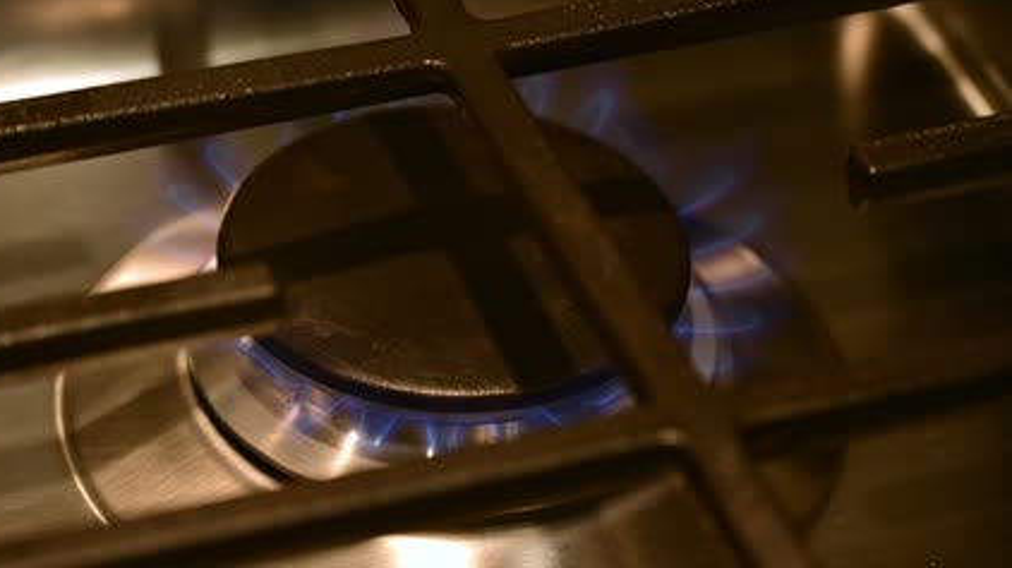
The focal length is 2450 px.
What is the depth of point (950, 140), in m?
0.343
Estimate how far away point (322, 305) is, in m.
0.378
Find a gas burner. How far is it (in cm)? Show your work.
Pixel: (418, 317)
Endpoints: (65, 375), (778, 281)
Size in the image = sqrt((778 - 65)^2 + (375 - 281)^2) = 719 px
Physical size: about 11.2 cm
Distance = focal length * physical size / size in the image = 2450 * 11.2 / 719 = 38.2 cm
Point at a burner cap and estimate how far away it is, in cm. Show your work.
Pixel: (435, 262)
Endpoints: (219, 238), (684, 286)
Size in the image = sqrt((684 - 219)^2 + (286 - 238)^2) = 467 px
Physical size: about 7.4 cm
Distance = focal length * physical size / size in the image = 2450 * 7.4 / 467 = 38.8 cm
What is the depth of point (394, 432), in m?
0.372
